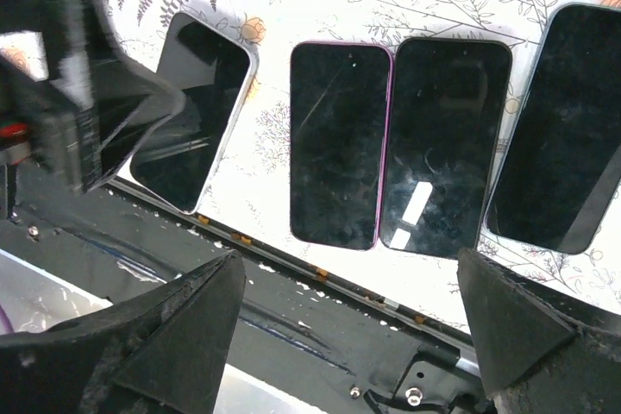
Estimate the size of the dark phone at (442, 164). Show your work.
Actual size ≈ 14.5 cm
Opposite edges: (433, 255), (455, 40)
Size in the image = √((455 − 433)² + (255 − 40)²) = 216 px
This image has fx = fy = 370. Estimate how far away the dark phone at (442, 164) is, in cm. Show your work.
Depth = focal length × actual size ÷ size in the image = 370 × 14.5 ÷ 216 = 24.8 cm
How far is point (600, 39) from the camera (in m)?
0.210
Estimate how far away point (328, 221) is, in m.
0.286
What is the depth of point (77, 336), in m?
0.064
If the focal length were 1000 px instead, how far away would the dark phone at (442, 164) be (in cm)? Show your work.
Depth = focal length × actual size ÷ size in the image = 1000 × 14.5 ÷ 216 = 67.1 cm
